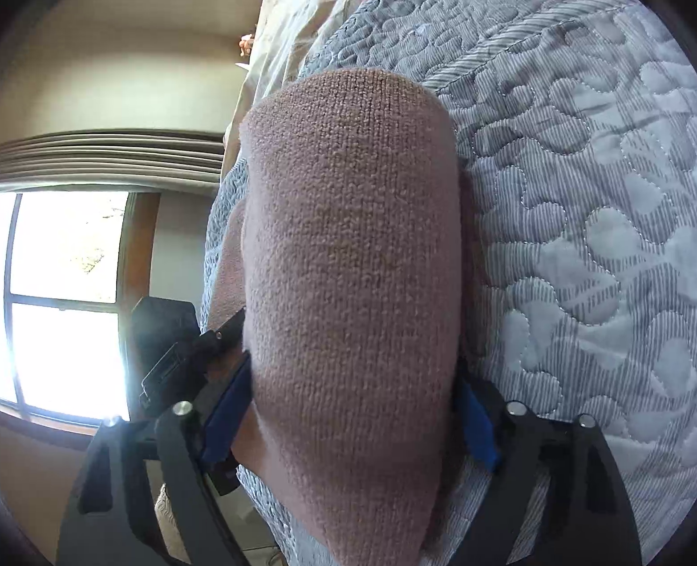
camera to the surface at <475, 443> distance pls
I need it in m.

Roughly 0.076 m from the viewpoint.

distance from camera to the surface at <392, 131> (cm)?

Close to 8.9 cm.

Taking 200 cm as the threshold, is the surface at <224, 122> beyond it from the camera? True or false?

False.

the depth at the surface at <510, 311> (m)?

0.097 m.

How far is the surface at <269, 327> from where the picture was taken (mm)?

It's about 96 mm away.

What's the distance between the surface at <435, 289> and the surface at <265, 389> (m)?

Around 0.074 m, point to point.

